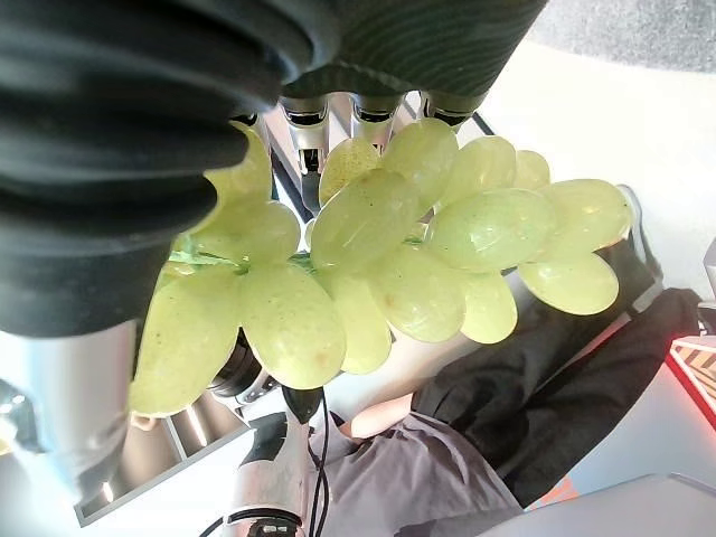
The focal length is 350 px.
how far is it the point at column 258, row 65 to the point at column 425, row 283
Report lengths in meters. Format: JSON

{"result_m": 0.065}

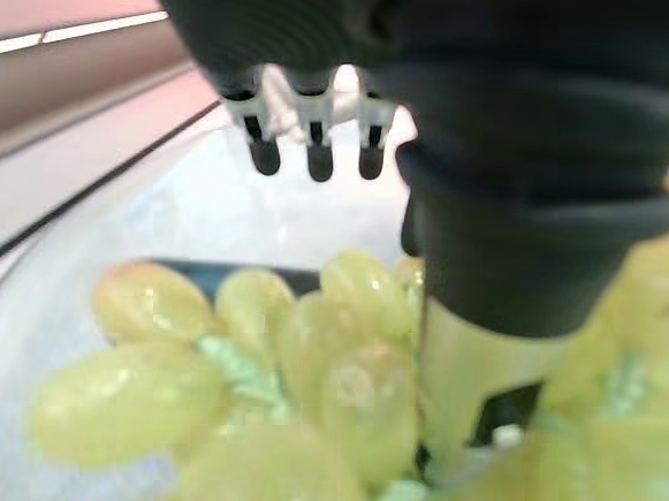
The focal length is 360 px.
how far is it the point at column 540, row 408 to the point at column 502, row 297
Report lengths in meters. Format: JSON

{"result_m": 0.082}

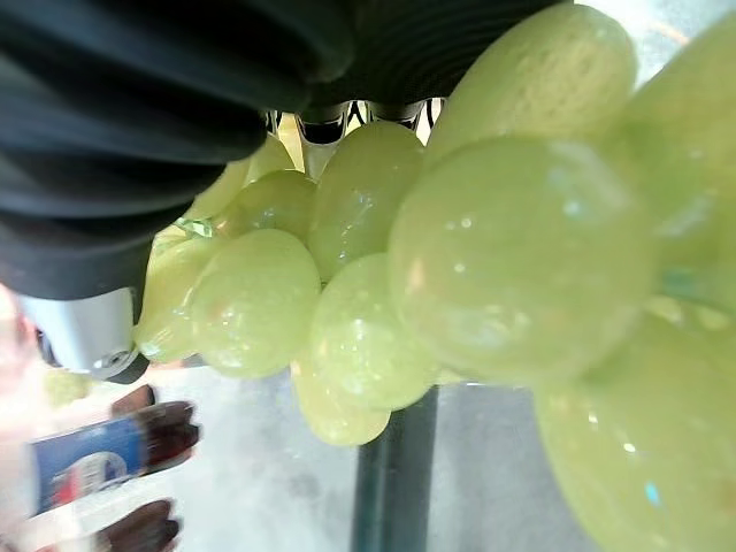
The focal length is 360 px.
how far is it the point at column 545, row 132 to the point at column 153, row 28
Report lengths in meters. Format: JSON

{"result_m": 0.059}

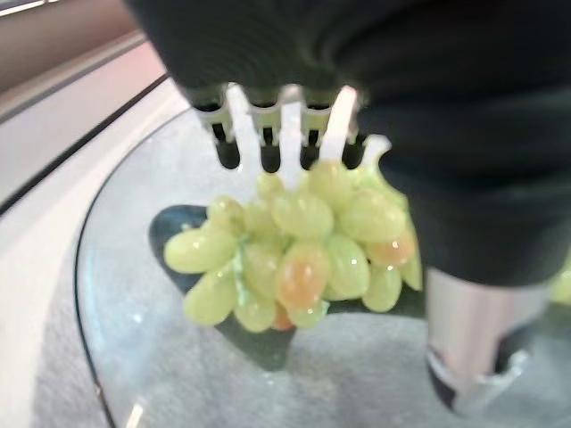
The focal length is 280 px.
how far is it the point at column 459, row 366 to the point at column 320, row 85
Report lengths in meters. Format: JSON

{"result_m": 0.091}

